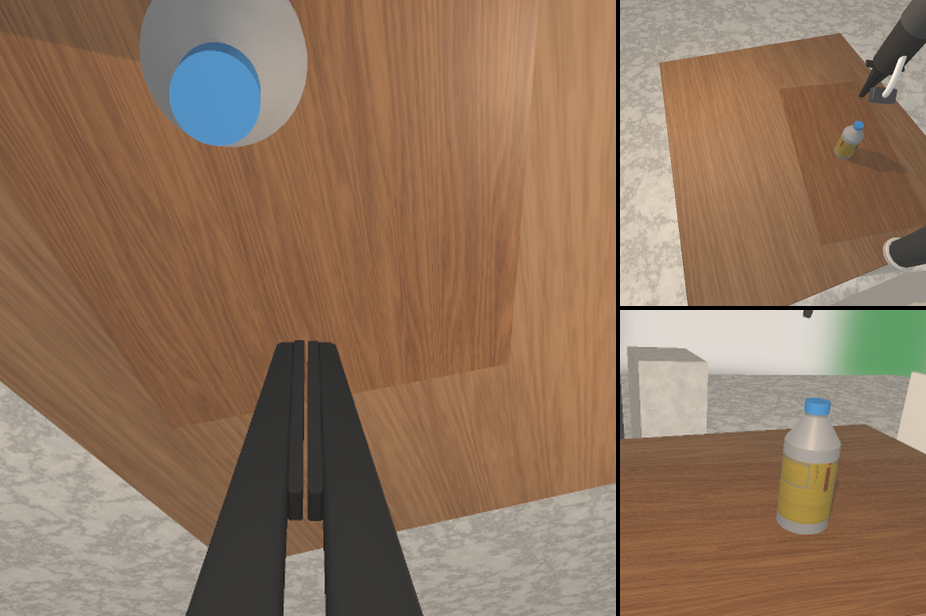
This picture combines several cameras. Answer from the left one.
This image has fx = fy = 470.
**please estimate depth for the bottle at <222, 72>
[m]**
0.149

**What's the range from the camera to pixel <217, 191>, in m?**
0.346

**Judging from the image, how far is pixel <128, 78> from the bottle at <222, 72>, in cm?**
18.2

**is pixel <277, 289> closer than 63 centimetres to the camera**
yes

